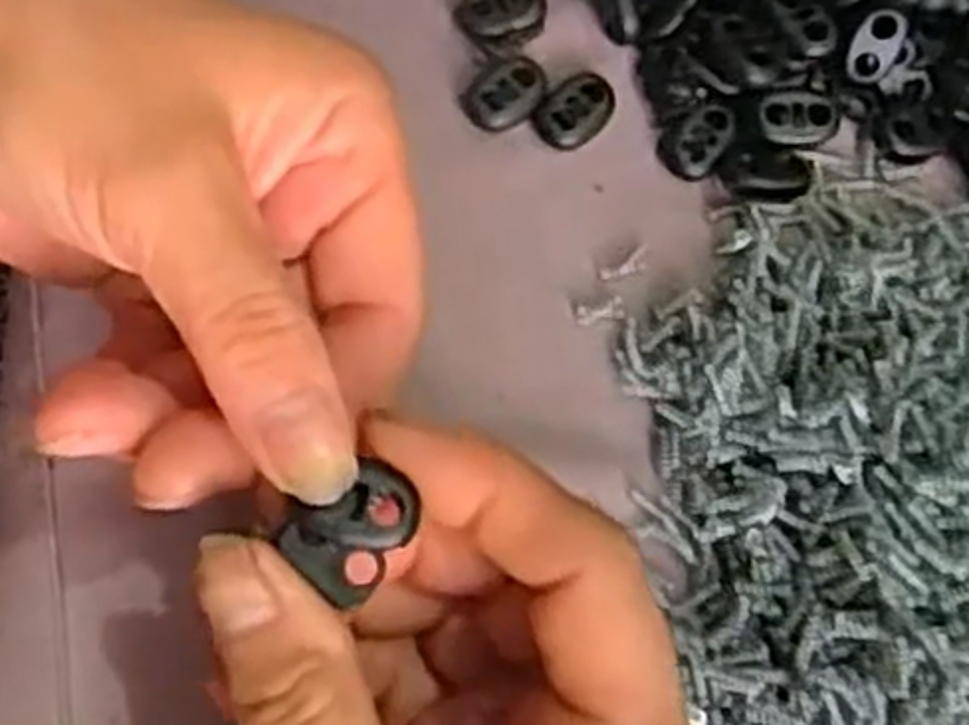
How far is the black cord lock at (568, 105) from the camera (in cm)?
32.5
